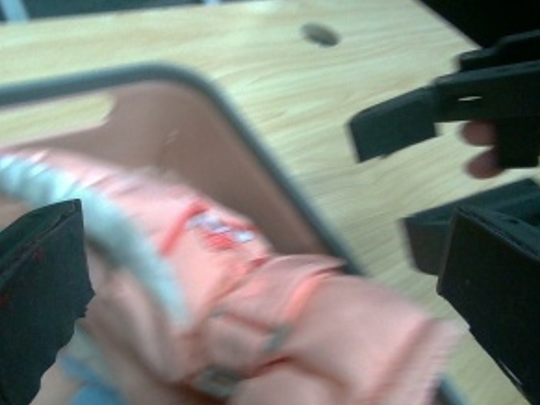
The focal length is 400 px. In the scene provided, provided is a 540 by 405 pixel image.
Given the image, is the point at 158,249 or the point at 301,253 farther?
the point at 301,253

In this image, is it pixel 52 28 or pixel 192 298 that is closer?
pixel 192 298

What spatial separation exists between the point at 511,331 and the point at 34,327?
3.47 inches

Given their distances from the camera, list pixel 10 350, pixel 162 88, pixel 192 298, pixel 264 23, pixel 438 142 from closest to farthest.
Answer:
pixel 10 350 → pixel 192 298 → pixel 162 88 → pixel 438 142 → pixel 264 23

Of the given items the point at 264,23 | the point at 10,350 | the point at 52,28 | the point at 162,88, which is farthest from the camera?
the point at 264,23

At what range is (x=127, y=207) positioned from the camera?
0.501 ft

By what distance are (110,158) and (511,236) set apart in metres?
0.251

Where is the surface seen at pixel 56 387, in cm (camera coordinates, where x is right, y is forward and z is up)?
(-11.1, 19.7, -9.6)

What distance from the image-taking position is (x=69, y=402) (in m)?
0.195

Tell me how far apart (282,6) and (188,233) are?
18.26 inches

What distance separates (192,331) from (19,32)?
358 millimetres

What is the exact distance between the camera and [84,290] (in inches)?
3.58

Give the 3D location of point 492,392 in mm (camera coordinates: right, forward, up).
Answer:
(148, 283, -127)

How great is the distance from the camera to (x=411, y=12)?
64.2 cm

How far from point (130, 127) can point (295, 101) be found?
7.89 inches

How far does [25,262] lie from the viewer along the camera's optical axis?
0.068 metres

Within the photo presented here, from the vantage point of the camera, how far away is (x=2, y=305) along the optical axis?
0.200 feet

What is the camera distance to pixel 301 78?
1.452 feet

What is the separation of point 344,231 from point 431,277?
0.248ft

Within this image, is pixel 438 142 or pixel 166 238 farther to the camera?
pixel 438 142

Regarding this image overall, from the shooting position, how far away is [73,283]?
0.086 meters

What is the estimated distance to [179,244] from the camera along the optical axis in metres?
0.154

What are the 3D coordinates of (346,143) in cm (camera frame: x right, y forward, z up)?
(7.1, 39.7, 5.6)
